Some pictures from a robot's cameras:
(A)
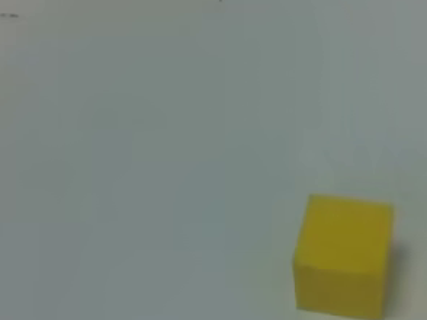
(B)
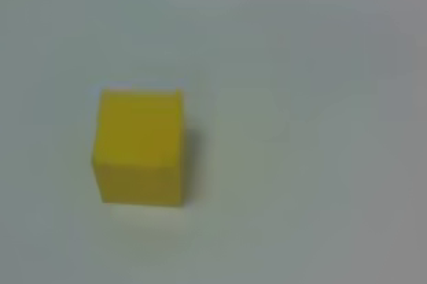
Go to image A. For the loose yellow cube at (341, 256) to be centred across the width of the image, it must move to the left.
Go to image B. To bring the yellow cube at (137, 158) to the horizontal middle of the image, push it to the right.
